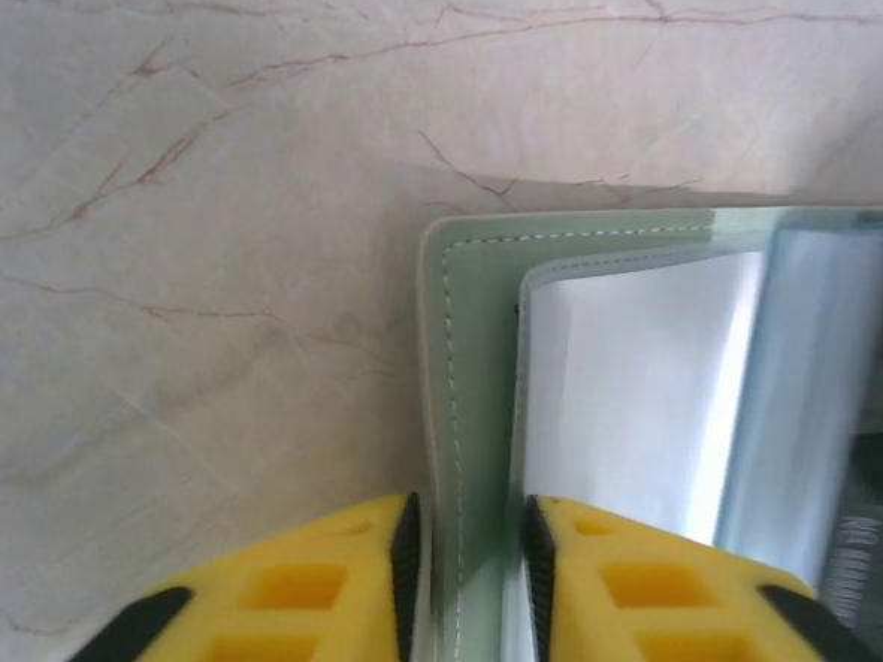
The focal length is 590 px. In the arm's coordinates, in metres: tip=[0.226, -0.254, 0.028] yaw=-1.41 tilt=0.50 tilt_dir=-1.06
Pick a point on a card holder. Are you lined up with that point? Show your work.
Card holder: pixel (475, 333)
Going straight down, the gripper lands at: (460, 509)
Error right in the picture ≈ 0.004 m
Error up in the picture ≈ 0.030 m
Picture right, in the arm's axes = (cos(yaw), sin(yaw)) = (cos(-1.41), sin(-1.41)) = (0.160, -0.987)
Picture up, in the arm's axes = (-sin(yaw), cos(yaw)) = (0.987, 0.160)
Move = error right * picture right + error up * picture up = 0.004 * (0.160, -0.987) + 0.030 * (0.987, 0.160) = (0.030, 0.001) m
New position = tip + move = (0.226, -0.254) + (0.030, 0.001) = (0.256, -0.253) m
Length of the move = sqrt(0.030^2 + 0.001^2) = 0.030 m
Lined up (within 0.02 m)? 0.030 >= 0.02, so no
